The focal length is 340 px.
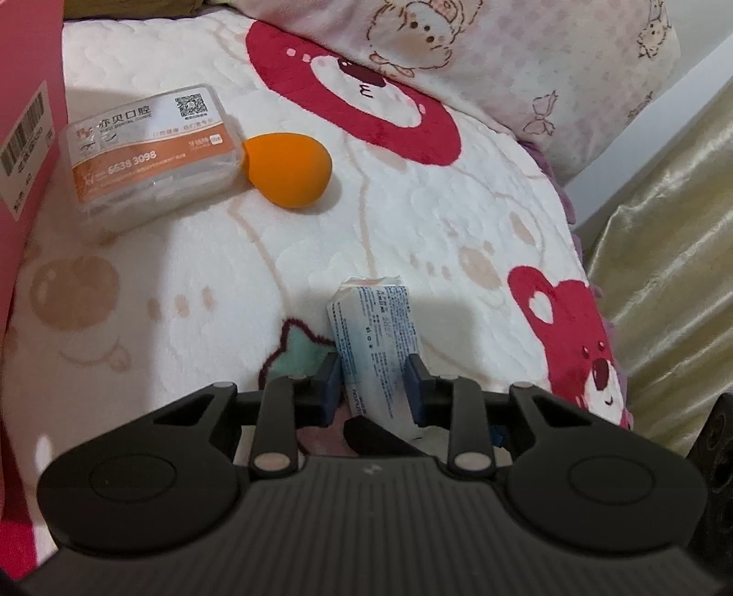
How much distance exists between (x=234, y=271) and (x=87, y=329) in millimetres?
80

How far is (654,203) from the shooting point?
1.534 ft

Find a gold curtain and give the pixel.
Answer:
[664, 274]

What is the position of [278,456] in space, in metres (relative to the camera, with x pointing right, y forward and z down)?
(-0.019, 0.063, 0.035)

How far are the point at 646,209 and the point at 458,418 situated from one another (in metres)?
0.67

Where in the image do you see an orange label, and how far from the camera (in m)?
(146, 155), 0.123 m

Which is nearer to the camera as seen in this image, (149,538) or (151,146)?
(149,538)

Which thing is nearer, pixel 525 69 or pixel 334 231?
pixel 334 231

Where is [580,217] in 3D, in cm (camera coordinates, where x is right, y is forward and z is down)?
(54.9, 76.3, -17.8)

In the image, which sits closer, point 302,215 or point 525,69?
point 302,215

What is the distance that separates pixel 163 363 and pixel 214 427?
0.08 meters

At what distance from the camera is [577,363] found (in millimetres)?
286

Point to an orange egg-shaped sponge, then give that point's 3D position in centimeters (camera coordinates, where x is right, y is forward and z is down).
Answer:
(288, 169), at (-4.2, 16.5, -6.0)

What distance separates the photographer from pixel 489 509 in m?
0.05

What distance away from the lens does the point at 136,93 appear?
0.15 metres

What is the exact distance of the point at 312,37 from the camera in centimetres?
25.1

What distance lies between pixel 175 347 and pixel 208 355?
0.052 ft

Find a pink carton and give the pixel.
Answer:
[23, 151]

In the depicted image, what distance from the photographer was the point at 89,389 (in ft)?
0.34

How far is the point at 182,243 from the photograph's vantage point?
0.15 meters

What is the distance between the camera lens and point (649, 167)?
1.883 ft
